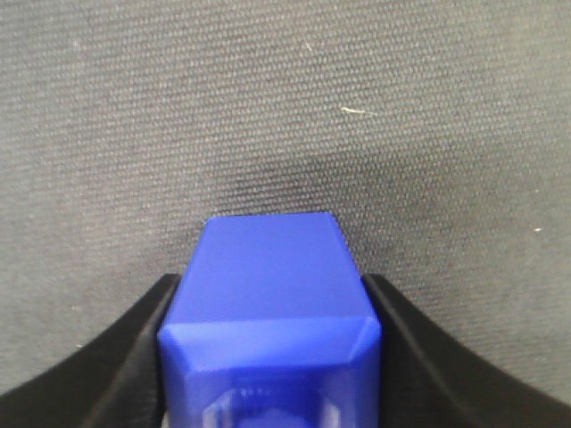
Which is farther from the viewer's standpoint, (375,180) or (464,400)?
(375,180)

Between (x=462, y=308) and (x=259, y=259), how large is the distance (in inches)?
4.30

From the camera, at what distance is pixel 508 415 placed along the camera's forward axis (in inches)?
2.34

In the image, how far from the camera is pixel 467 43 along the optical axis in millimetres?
154

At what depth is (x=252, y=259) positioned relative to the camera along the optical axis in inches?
4.28

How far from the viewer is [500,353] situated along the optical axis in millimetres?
185

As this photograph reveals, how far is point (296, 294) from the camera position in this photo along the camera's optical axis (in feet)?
0.300

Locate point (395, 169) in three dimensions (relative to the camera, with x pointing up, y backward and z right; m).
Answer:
(0.009, -0.162, 0.044)

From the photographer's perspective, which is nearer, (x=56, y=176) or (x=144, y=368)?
(x=144, y=368)

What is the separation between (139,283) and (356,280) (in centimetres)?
10.6

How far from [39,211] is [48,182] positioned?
0.012m

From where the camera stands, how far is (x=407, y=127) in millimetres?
160

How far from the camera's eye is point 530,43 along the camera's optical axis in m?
0.153

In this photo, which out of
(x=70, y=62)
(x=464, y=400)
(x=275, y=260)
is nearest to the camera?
(x=464, y=400)

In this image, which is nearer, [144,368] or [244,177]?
[144,368]

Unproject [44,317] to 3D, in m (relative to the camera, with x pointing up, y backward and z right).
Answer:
(-0.048, -0.174, -0.091)

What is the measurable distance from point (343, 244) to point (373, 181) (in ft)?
0.160

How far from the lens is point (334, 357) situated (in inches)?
3.27

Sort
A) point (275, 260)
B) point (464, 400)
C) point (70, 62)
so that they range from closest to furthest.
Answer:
point (464, 400)
point (275, 260)
point (70, 62)

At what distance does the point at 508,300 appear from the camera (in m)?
0.176

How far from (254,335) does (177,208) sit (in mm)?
92

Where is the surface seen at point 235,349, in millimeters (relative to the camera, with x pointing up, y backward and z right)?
(-29, -82, -8)

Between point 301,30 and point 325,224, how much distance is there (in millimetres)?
67
